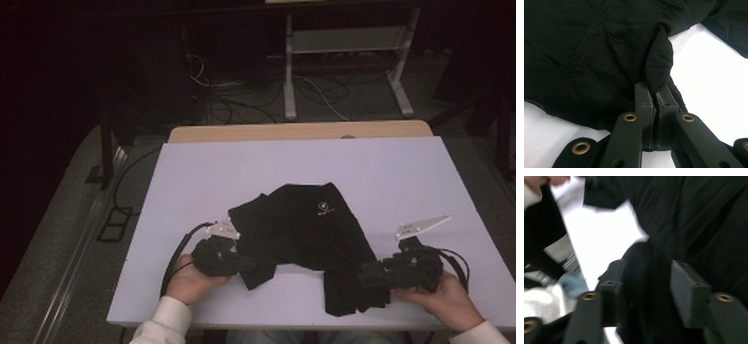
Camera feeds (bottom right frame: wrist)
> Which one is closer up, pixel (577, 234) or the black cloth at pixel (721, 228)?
The black cloth at pixel (721, 228)
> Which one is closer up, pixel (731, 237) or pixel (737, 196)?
Pixel (731, 237)
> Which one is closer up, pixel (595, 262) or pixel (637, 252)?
Pixel (637, 252)
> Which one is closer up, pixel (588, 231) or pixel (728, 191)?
Pixel (728, 191)
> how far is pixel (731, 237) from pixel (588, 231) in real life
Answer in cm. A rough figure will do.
21 cm
